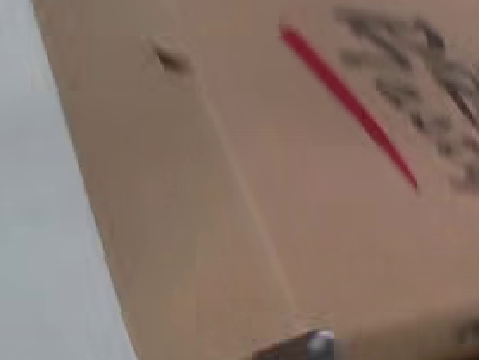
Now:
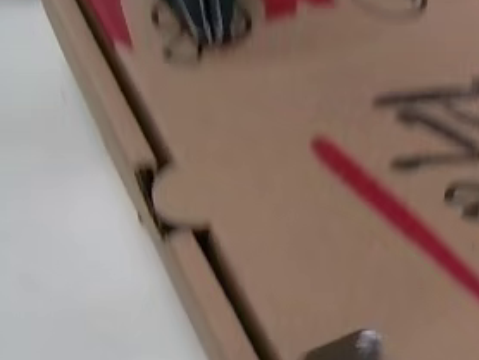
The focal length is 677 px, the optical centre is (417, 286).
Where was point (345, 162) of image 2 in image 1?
[304, 47]
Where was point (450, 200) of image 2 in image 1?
[380, 90]
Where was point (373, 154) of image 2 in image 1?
[327, 47]
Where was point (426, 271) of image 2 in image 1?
[353, 128]
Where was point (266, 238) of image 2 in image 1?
[234, 79]
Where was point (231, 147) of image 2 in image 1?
[218, 16]
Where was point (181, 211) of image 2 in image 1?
[172, 47]
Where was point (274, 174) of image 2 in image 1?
[248, 41]
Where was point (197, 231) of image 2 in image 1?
[181, 65]
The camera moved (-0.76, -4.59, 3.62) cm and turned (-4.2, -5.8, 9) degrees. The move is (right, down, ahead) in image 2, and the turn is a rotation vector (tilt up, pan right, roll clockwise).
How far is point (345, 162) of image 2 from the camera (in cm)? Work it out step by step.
In image 1: (304, 47)
Lens distortion: small
Corrected for the turn = (304, 47) rotated by (4.2, 5.8, -9) degrees = (331, 10)
Shift in y = 10 − 162 = -152 px
Pixels from centre = 10 − 286 = -276 px
Depth = (focal length × move down − pixels from centre × move ahead) / shift = (677 × (-4.59) − (-276) × 3.62) / (-152) = (-3107.43 − (-999.12)) / (-152) = -2108.31 / (-152) = 13.9 cm
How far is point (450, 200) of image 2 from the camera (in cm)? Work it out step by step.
In image 1: (380, 90)
Lens distortion: small
Corrected for the turn = (380, 90) rotated by (4.2, 5.8, -9) degrees = (413, 39)
Shift in y = 39 − 200 = -161 px
Pixels from centre = 39 − 286 = -247 px
Depth = (focal length × move down − pixels from centre × move ahead) / shift = (677 × (-4.59) − (-247) × 3.62) / (-161) = (-3107.43 − (-894.14)) / (-161) = -2213.29 / (-161) = 13.7 cm
